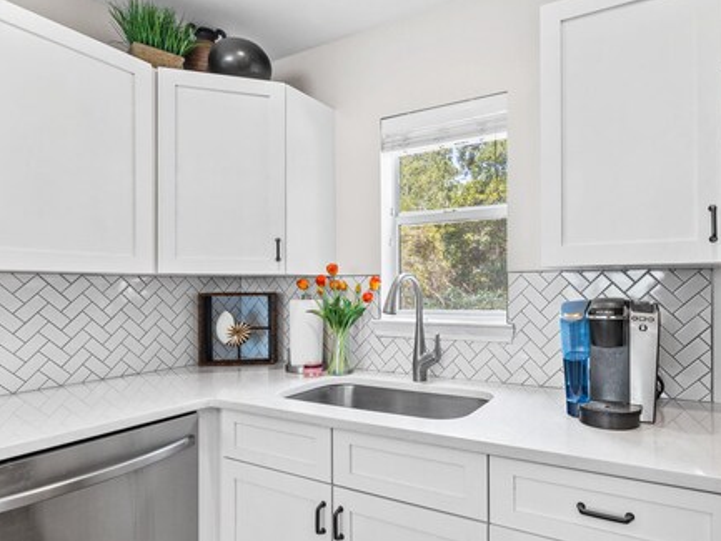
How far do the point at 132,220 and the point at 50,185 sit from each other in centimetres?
29

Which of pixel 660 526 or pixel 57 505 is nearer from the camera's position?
pixel 660 526

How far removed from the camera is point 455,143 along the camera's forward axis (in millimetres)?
2174

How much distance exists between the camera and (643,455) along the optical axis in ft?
3.37

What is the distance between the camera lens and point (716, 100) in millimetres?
1216

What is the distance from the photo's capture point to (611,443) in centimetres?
112

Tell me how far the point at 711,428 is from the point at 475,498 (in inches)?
27.0

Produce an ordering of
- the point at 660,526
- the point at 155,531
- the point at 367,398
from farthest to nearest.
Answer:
the point at 367,398, the point at 155,531, the point at 660,526

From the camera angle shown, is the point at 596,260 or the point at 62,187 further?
the point at 62,187

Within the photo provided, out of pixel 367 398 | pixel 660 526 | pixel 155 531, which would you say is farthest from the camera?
pixel 367 398

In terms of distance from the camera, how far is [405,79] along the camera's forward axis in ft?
7.36

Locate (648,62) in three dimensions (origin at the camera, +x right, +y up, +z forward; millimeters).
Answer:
(815, 588, 1323)

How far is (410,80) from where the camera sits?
7.30 ft

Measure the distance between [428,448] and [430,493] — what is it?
121mm

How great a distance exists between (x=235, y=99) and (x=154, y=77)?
0.99 feet

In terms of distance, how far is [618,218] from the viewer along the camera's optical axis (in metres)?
1.36

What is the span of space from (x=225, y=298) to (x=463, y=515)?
1682 mm

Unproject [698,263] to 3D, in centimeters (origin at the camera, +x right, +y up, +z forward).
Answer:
(93, 2, 124)

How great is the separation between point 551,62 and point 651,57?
284mm

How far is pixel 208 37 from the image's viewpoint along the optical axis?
2.35 m

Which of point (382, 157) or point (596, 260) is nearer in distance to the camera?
point (596, 260)

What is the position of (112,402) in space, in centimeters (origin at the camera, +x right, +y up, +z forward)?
(-84, -46, 179)

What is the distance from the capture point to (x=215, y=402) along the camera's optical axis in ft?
5.78
